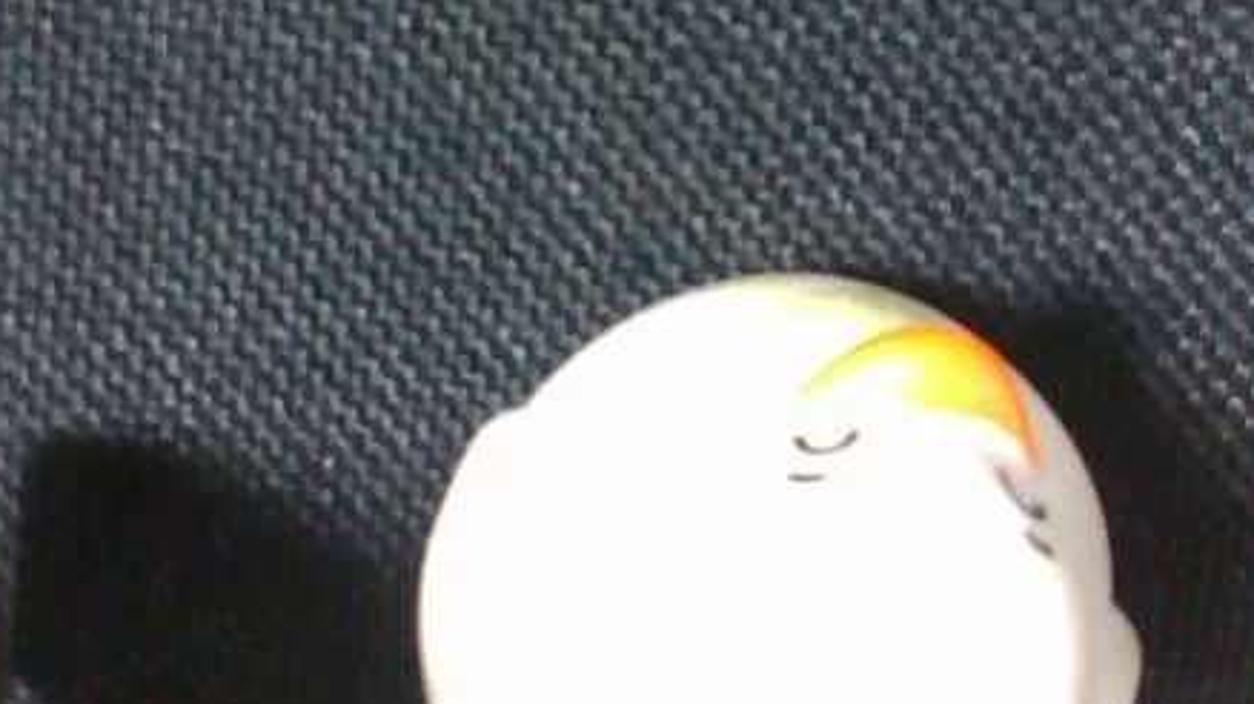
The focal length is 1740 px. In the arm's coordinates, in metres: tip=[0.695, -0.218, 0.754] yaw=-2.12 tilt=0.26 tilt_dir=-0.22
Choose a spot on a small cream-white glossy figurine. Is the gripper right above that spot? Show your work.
Small cream-white glossy figurine: pixel (780, 562)
Going straight down, the gripper lands at: (645, 562)
Error right in the picture ~ 0.008 m
Error up in the picture ~ 0.010 m
Picture right, in the arm's axes = (cos(yaw), sin(yaw)) = (cos(-2.12), sin(-2.12)) = (-0.522, -0.853)
Picture up, in the arm's axes = (-sin(yaw), cos(yaw)) = (0.853, -0.522)
Move = error right * picture right + error up * picture up = 0.008 * (-0.522, -0.853) + 0.010 * (0.853, -0.522) = (0.004, -0.012) m
Goal = tip + move = (0.695, -0.218) + (0.004, -0.012) = (0.699, -0.230) m
Distance to move = sqrt(0.004**2 + (-0.012)**2) = 0.013 m
Lined up (within 0.02 m)? 0.013 < 0.02, so yes
